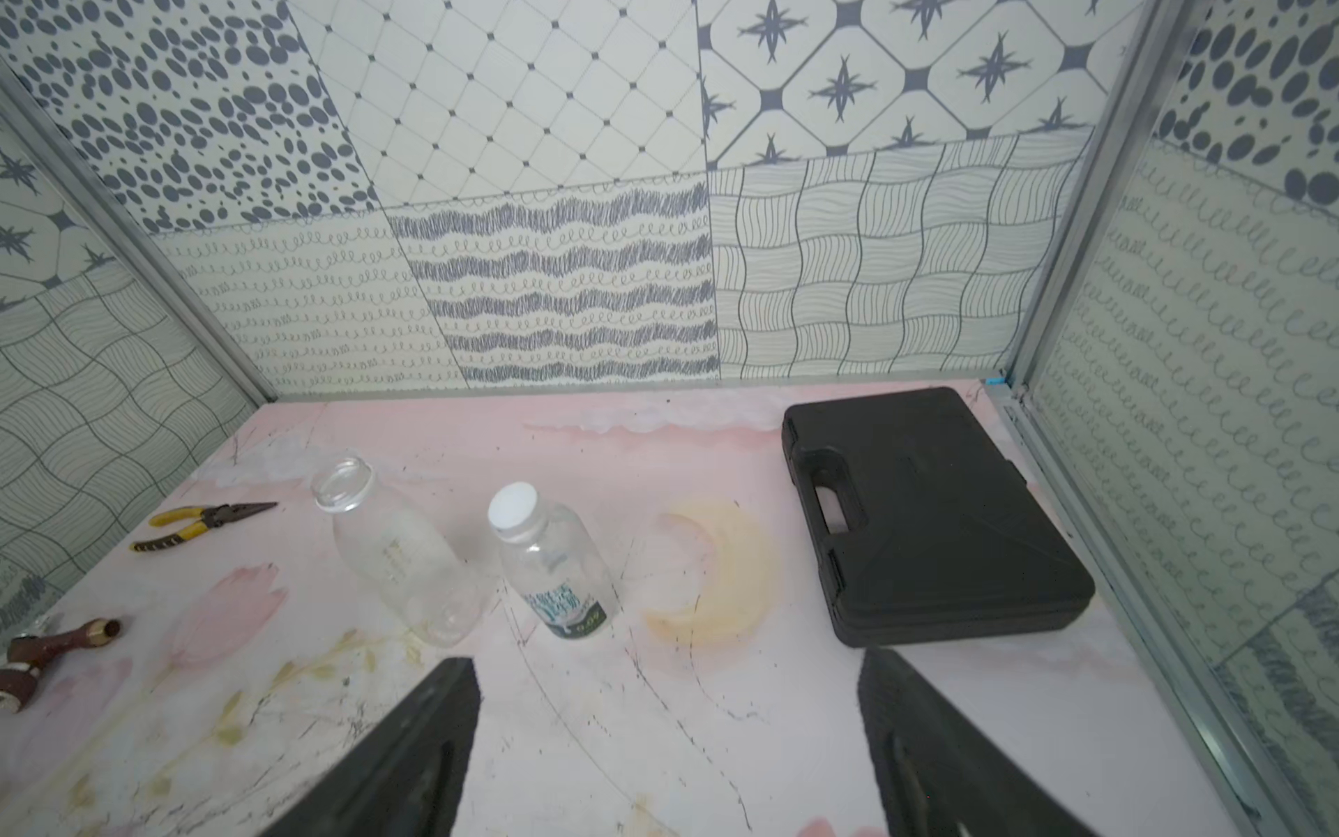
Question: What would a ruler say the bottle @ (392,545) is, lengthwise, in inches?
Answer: 7.7 in or so.

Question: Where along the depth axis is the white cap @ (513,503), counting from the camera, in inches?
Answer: Approximately 13.6 in.

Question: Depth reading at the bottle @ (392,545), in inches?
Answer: Roughly 14.4 in.

